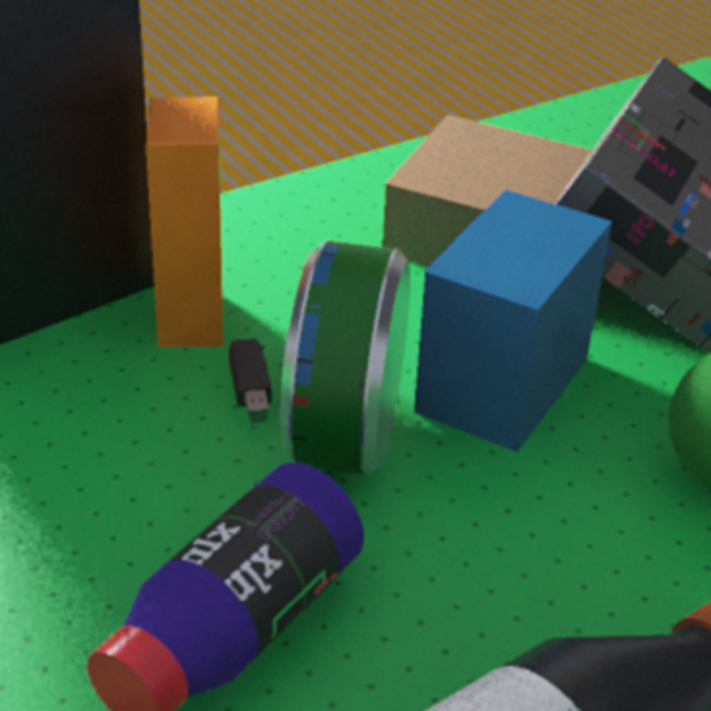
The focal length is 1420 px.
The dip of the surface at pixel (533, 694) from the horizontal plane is 11°.
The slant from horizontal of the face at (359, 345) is 46°.
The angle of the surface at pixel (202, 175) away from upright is 0°.
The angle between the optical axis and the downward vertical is 53°.
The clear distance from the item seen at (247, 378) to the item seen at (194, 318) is 0.7 cm.
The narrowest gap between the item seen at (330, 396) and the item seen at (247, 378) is 1.4 cm.
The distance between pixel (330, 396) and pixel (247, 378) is 8.8 cm.
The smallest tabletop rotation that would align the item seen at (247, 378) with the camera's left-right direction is 80°.
